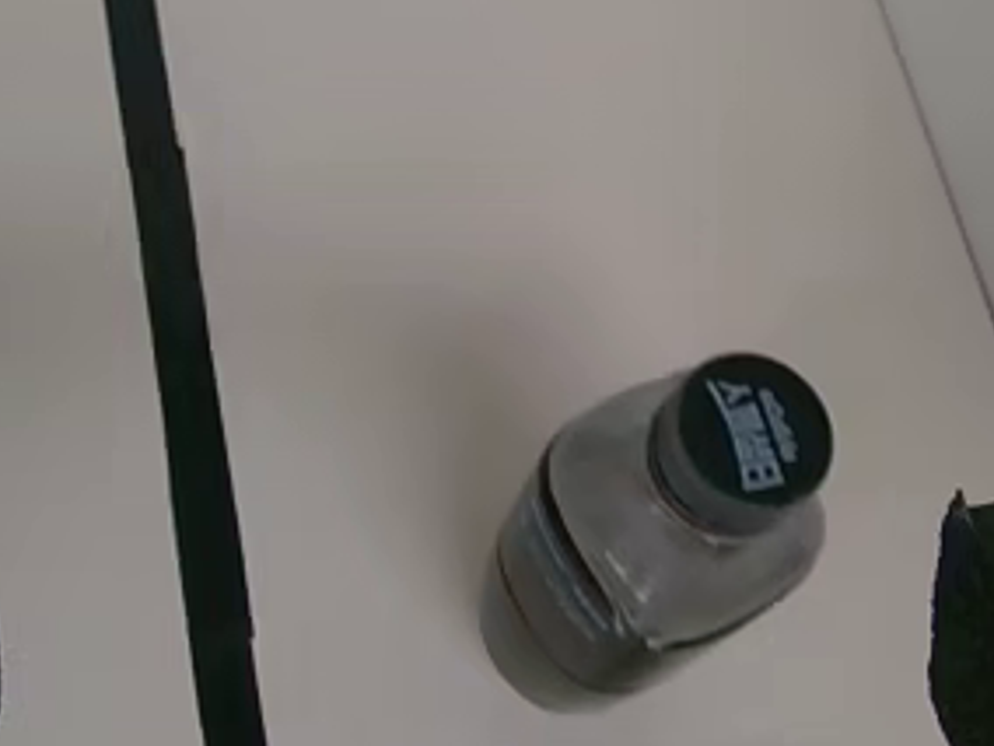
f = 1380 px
I want to know how far the bottle is from the camera. Answer in a sentence.
Answer: From the viewpoint of this photo, the bottle is 13 inches away.
Before I pick it up, is the bottle wider than 4 inches? Return a boolean.
Answer: false
